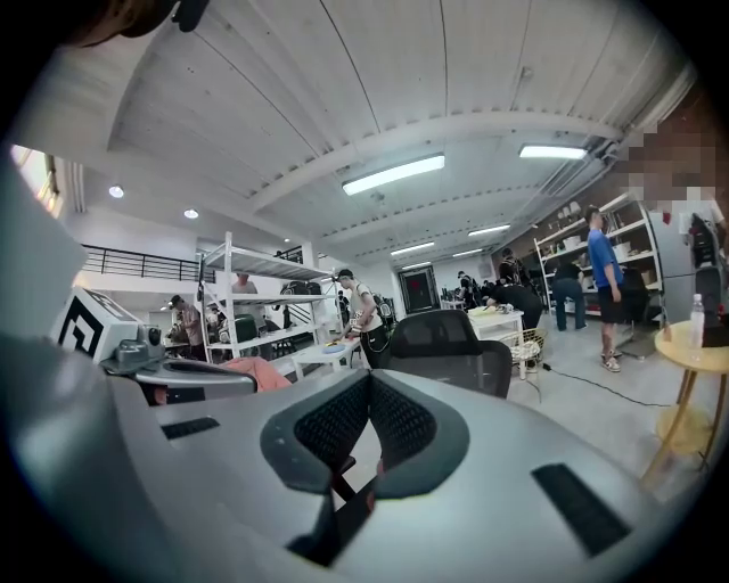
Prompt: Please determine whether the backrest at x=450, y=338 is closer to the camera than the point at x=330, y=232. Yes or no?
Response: yes

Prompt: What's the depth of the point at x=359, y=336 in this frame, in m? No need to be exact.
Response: about 2.28 m

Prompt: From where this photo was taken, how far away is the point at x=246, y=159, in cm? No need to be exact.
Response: about 145 cm

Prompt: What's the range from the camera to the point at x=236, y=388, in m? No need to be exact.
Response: about 0.11 m

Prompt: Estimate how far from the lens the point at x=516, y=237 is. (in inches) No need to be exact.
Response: about 168 in

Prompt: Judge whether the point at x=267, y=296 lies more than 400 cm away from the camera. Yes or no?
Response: no

